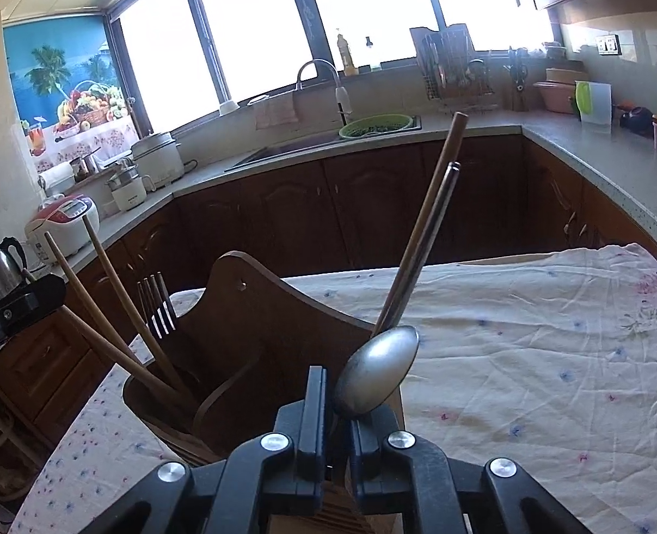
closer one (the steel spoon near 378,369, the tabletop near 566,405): the steel spoon
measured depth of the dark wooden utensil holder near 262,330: 7 in
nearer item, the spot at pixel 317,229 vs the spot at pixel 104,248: the spot at pixel 104,248
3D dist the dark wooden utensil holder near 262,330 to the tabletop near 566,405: 10 in
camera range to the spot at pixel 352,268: 54 in
